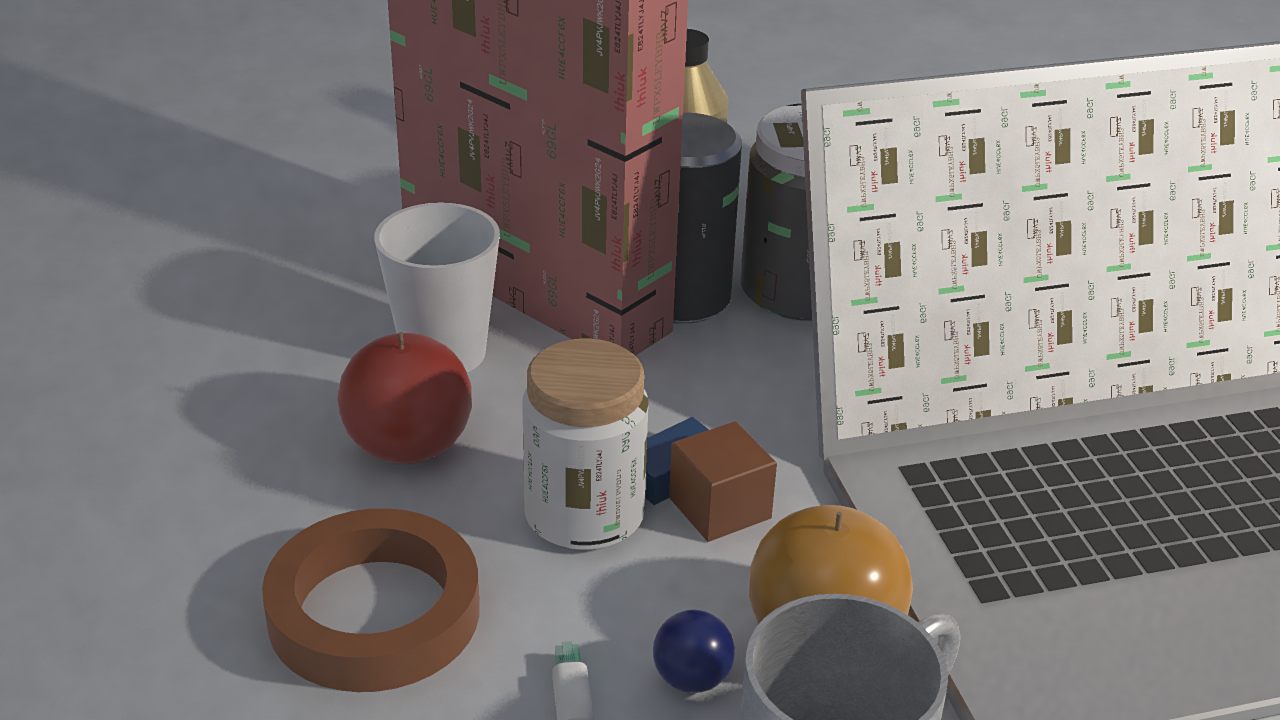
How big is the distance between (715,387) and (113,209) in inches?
18.15

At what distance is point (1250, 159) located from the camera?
0.945 meters

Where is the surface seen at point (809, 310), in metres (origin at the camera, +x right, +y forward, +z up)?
(0.109, 1.039, 0.032)

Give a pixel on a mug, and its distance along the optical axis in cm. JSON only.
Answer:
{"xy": [847, 662], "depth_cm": 74.9}

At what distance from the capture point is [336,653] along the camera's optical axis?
771 mm

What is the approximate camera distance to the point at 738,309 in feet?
3.474

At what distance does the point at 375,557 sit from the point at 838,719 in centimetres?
25.8

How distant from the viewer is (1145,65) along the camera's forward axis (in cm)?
91.5

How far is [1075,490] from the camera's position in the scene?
2.951 feet

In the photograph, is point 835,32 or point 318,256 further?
point 835,32

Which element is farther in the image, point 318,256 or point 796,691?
point 318,256

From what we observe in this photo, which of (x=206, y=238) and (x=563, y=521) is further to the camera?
(x=206, y=238)

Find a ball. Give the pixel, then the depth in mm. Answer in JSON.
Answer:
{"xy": [693, 651], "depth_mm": 764}

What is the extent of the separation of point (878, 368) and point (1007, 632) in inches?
6.90

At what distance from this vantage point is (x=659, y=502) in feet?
2.954

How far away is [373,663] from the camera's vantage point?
2.533ft

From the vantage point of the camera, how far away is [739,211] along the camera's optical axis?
1160 mm

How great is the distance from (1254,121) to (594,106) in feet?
1.261

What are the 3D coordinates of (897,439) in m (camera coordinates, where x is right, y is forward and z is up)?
(0.148, 0.928, -0.046)
